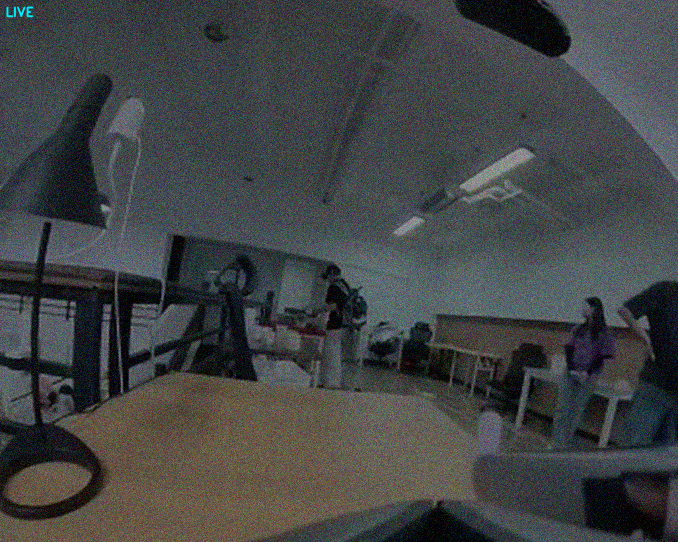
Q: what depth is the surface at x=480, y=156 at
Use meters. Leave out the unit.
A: 3.56
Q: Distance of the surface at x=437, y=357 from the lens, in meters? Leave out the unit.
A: 5.16
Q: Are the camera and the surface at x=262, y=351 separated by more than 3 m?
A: no
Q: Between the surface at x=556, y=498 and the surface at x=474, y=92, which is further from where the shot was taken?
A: surface at x=474, y=92
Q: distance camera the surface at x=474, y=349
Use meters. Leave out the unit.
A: 4.41
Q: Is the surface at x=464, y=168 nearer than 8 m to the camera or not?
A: yes
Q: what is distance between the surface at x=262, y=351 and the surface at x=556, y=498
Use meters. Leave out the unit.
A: 1.70
